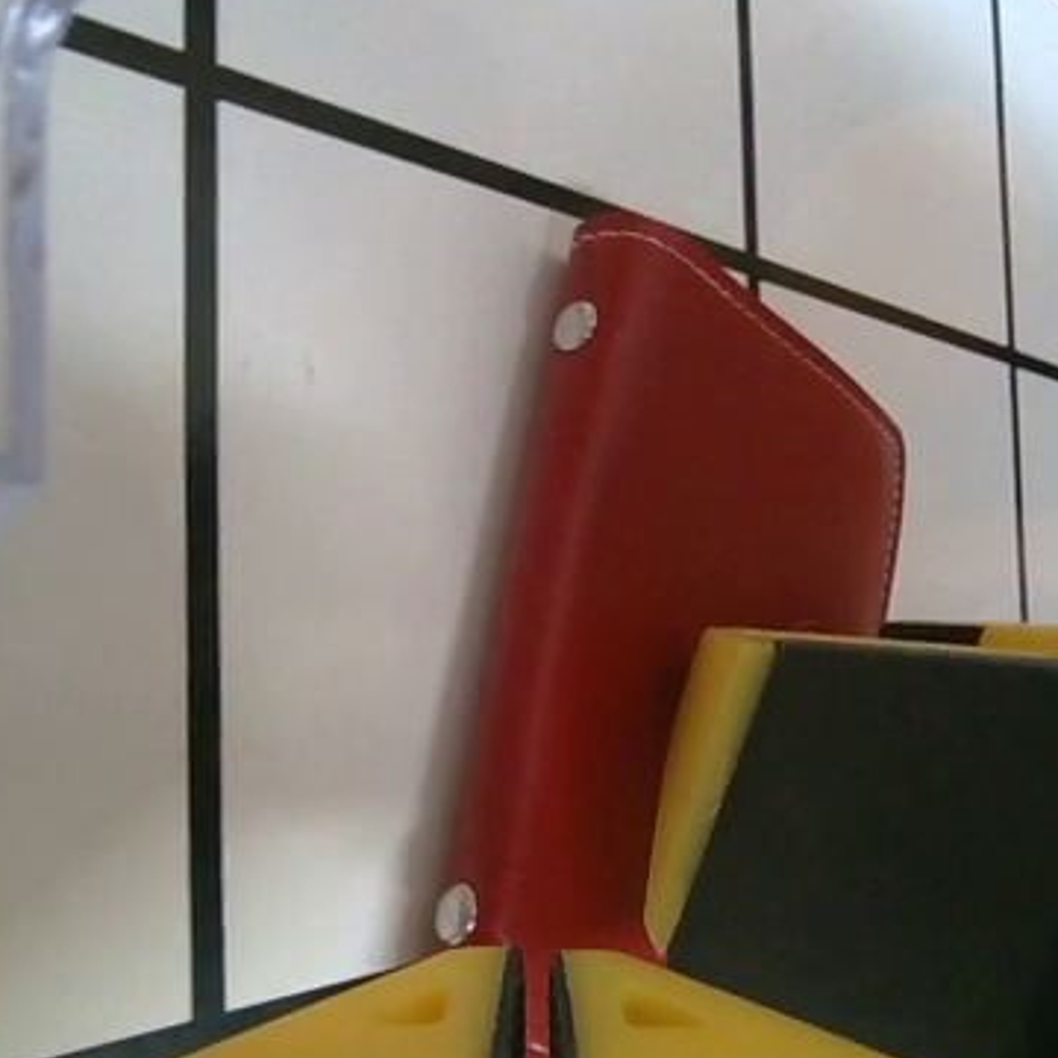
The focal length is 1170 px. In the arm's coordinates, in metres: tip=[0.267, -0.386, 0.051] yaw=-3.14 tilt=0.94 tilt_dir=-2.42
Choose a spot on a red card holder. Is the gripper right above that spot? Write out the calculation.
Red card holder: at (712, 483)
Where the gripper would land: (257, 930)
Gap right in the image ≈ 0.058 m
Gap up in the image ≈ 0.053 m
Image right, in the arm's axes = (cos(yaw), sin(yaw)) = (cos(-3.14), sin(-3.14)) = (-1.000, -0.002)
Image up, in the arm's axes = (-sin(yaw), cos(yaw)) = (0.002, -1.000)
Move = gap right * image right + gap up * image up = 0.058 * (-1.000, -0.002) + 0.053 * (0.002, -1.000) = (-0.058, -0.053) m
Target = tip + move = (0.267, -0.386) + (-0.058, -0.053) = (0.209, -0.439) m
Length of the move = sqrt((-0.058)^2 + (-0.053)^2) = 0.079 m
Lined up (within 0.02 m)? 0.079 >= 0.02, so no
